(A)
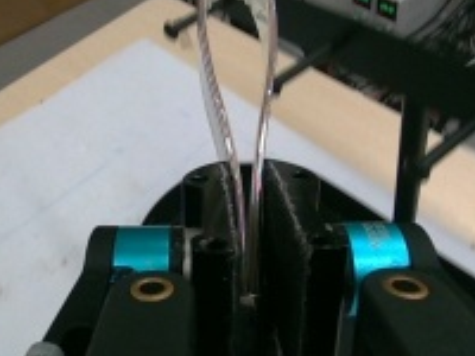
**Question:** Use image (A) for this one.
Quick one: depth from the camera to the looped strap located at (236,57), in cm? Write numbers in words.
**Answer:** Fifty-four centimetres

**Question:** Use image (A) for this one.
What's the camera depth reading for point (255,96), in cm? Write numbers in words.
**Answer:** Forty-nine centimetres

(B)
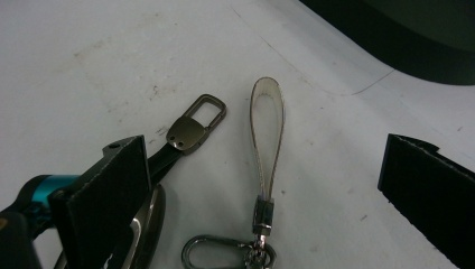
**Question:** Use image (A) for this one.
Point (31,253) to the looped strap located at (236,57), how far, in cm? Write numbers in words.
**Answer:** Twenty-eight centimetres

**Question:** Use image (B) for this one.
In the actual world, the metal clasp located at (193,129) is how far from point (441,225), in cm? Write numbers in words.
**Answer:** Twelve centimetres

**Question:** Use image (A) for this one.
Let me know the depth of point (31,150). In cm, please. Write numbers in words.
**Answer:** Forty-seven centimetres

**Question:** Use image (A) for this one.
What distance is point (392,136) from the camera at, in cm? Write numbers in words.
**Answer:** Forty-four centimetres

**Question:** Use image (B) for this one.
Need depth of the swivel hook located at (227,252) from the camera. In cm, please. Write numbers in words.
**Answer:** Thirteen centimetres

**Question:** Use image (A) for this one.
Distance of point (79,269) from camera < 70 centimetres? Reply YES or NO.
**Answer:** YES

